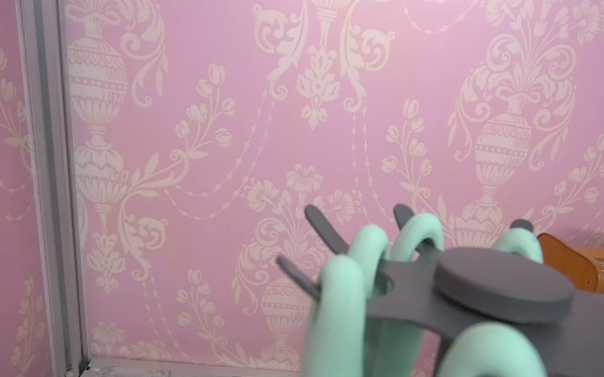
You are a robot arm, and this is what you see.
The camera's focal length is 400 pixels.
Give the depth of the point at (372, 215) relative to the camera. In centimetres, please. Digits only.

59.0

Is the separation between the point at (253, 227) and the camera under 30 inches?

yes

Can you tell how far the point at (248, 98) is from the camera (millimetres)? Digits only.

547

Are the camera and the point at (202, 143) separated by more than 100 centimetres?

no

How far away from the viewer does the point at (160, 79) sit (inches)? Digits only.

21.2

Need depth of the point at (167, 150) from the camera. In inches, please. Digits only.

22.1

